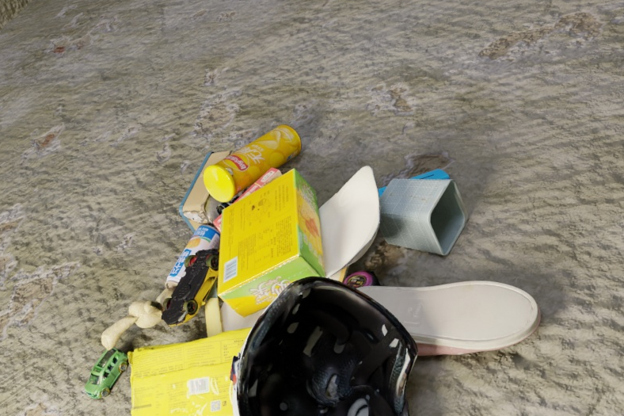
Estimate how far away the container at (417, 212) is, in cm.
112.4
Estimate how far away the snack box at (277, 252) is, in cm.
116.6
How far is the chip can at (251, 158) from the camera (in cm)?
136.2
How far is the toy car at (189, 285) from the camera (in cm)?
119.8
